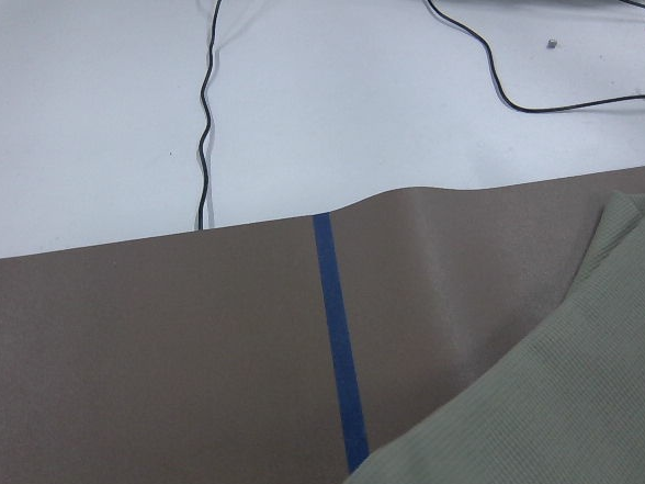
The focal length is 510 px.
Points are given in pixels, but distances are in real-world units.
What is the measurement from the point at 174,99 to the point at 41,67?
0.19 metres

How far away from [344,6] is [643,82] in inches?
13.50

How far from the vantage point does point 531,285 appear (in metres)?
0.26

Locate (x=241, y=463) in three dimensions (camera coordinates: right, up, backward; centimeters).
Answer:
(-3.6, -9.8, -22.4)

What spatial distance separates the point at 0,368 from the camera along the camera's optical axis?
10.28 inches

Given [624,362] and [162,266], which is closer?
[624,362]

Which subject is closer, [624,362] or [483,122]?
[624,362]

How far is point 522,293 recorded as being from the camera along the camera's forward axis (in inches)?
10.30

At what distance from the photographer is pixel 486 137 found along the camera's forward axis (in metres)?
0.48

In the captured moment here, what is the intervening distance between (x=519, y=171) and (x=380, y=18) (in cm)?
27.8

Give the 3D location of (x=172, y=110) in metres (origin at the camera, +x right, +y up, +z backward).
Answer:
(-0.156, 0.137, -0.536)

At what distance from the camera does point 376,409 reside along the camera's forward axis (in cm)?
23.3

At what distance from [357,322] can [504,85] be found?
0.37m

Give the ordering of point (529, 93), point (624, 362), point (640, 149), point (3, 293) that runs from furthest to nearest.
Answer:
point (529, 93) > point (640, 149) > point (3, 293) > point (624, 362)

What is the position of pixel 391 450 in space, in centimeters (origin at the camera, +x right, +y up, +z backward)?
(2.6, -8.0, -19.4)

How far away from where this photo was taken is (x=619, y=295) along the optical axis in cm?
25.6

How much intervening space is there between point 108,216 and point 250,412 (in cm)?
28.5

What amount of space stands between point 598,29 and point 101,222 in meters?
0.56

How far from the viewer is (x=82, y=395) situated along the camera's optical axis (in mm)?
249

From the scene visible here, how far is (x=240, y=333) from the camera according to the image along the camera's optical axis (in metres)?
0.26

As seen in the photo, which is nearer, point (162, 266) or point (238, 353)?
point (238, 353)

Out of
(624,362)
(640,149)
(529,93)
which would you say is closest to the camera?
(624,362)

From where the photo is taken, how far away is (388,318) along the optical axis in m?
0.26
